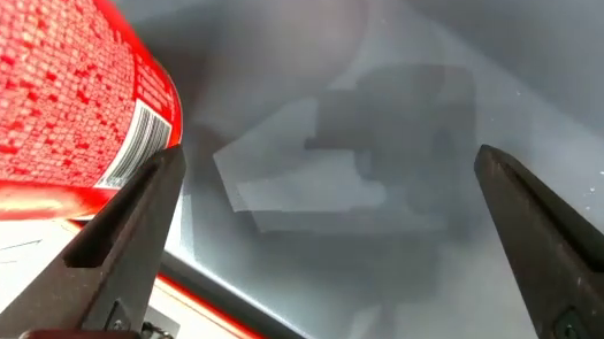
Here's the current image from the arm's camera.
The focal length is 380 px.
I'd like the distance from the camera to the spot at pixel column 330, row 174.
14.2 centimeters
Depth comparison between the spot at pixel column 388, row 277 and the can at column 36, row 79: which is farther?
the spot at pixel column 388, row 277
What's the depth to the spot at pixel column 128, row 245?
8.3 centimeters
